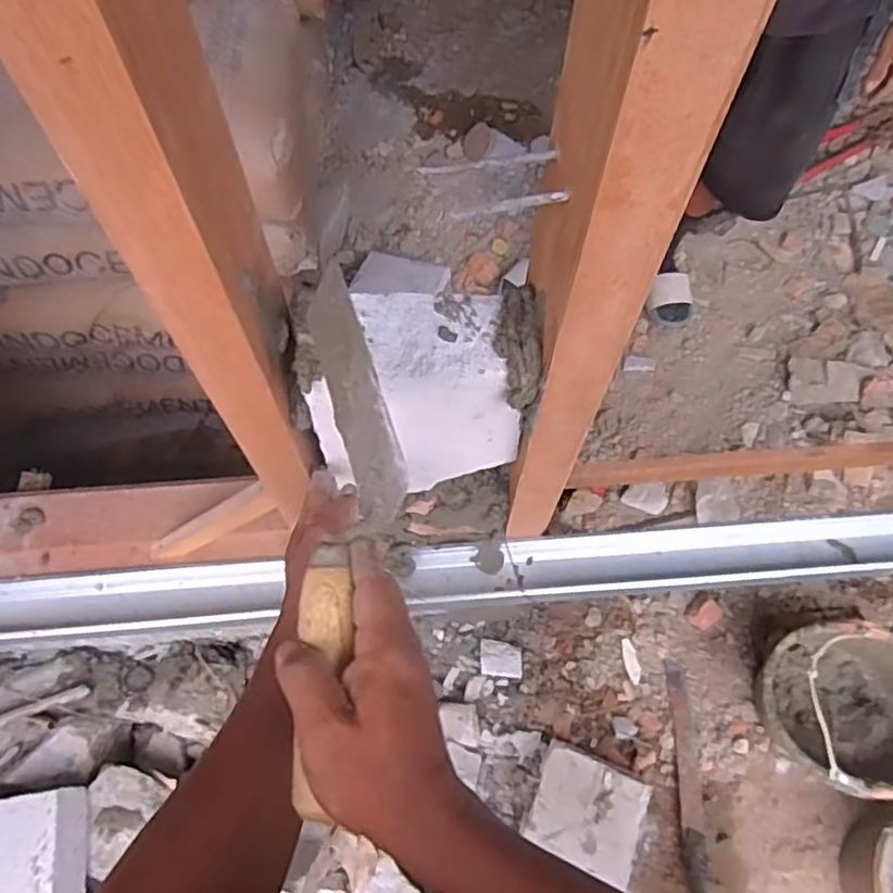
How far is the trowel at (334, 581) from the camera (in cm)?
38.1
